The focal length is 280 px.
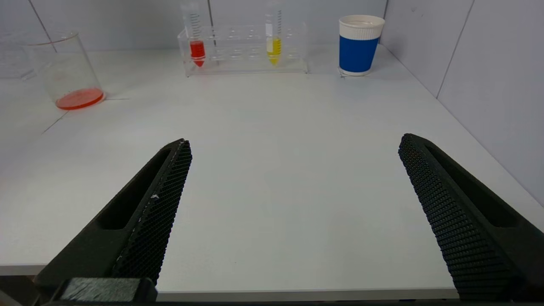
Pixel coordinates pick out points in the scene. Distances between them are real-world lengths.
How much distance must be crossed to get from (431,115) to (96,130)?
1.597ft

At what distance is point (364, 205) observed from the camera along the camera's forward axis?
0.274 m

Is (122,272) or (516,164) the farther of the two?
(516,164)

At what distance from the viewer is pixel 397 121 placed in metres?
0.392

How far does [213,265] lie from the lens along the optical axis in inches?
8.99

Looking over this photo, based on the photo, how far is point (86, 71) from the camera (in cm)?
43.4

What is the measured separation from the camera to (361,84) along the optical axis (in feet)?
1.604

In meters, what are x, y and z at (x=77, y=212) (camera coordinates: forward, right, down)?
(0.277, -0.199, 0.057)

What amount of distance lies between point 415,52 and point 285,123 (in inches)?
11.85

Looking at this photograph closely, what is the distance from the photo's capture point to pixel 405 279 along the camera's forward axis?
21.3 centimetres

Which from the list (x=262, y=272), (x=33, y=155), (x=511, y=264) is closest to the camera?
(x=511, y=264)

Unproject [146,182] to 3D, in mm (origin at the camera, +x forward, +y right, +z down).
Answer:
(95, -44, 9)

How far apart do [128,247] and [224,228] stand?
193mm

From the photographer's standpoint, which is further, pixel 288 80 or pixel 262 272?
pixel 288 80

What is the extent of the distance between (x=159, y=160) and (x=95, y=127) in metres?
0.373

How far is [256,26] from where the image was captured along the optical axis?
64.9 cm

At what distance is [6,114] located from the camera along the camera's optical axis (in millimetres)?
440

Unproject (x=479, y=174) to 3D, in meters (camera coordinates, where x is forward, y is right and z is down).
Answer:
(0.306, 0.228, 0.019)

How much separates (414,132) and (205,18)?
524 mm

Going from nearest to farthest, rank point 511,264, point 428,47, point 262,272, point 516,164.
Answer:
point 511,264 < point 262,272 < point 516,164 < point 428,47

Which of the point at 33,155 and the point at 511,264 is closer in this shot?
the point at 511,264

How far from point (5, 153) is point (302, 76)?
46.1 cm

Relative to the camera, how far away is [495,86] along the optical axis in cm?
31.9
